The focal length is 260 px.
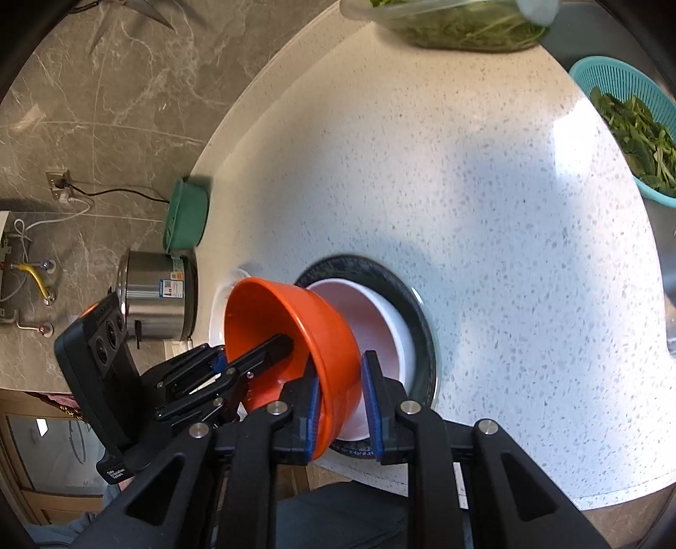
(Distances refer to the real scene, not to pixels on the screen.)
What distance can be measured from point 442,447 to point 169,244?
658 millimetres

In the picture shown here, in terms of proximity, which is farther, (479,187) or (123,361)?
(479,187)

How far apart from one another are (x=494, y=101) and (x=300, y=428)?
246mm

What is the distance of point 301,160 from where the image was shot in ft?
0.992

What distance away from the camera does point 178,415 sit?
0.416 ft

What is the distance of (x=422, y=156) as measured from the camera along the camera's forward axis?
0.617 ft

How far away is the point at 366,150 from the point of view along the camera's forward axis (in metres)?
0.230

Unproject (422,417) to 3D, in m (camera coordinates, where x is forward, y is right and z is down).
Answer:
(0.071, 0.026, 0.038)

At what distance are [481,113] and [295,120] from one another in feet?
0.900

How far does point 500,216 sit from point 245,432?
18.5cm

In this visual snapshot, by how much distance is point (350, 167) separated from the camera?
24.3 cm

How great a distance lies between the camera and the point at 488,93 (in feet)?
0.455

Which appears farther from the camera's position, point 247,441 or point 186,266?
point 186,266

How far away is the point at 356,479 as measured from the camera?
0.221m

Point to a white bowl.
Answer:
[380,321]

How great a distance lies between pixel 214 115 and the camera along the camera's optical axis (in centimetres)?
38.9

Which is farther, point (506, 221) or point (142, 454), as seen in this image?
point (506, 221)

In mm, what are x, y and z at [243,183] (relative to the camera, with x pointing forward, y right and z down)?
(422, -172, -202)
